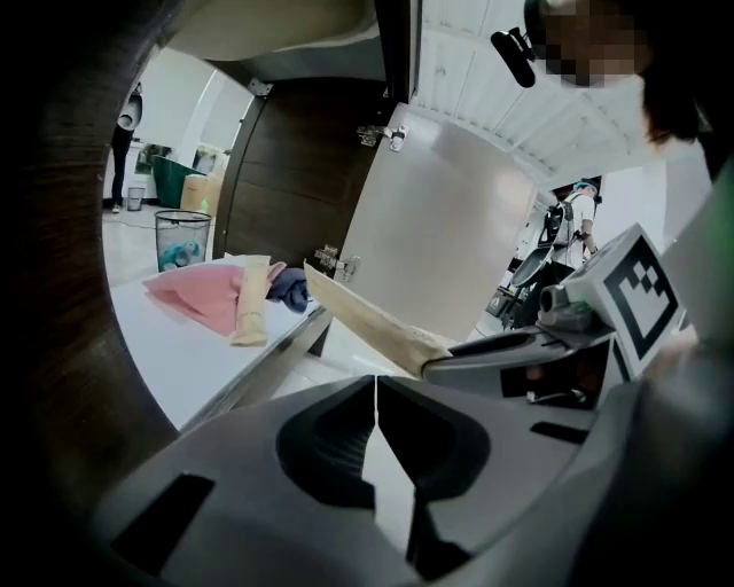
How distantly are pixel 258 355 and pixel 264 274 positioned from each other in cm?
15.4

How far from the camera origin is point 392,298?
38.0cm

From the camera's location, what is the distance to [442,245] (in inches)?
13.14

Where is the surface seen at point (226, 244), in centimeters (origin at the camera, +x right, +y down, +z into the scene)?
(-44.0, -14.8, 43.2)

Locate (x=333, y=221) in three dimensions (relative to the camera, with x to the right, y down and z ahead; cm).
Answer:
(-8.1, -15.7, 36.2)

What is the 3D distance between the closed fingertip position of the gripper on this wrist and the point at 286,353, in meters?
0.178

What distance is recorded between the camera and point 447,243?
1.086 feet

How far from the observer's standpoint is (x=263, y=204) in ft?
1.240

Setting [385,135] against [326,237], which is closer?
[385,135]

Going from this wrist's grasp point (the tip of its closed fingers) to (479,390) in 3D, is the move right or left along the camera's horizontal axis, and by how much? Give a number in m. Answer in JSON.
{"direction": "right", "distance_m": 0.065}

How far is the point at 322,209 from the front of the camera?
1.171 feet

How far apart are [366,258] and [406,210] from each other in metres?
0.126

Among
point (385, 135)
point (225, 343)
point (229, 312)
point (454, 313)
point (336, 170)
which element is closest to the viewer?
point (225, 343)

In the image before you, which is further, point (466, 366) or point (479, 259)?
point (479, 259)

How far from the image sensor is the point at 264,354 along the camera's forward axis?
186 millimetres

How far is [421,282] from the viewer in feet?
1.192

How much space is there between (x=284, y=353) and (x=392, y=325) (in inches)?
6.64

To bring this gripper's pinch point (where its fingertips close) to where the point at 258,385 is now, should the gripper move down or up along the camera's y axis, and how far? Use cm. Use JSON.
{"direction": "down", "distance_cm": 5.5}

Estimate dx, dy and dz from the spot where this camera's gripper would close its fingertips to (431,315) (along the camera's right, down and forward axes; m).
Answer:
(0.135, 0.000, 0.278)

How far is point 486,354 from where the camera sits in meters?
0.107

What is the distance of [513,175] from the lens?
0.867ft

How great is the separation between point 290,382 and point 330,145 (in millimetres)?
563

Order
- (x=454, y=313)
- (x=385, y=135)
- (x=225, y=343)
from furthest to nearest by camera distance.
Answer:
(x=454, y=313)
(x=385, y=135)
(x=225, y=343)

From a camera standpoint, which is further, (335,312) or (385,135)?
(385,135)

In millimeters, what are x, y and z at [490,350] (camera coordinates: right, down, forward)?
(111, 53, 137)

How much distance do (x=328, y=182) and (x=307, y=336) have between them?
0.324 metres

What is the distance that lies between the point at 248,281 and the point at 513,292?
9.534 feet
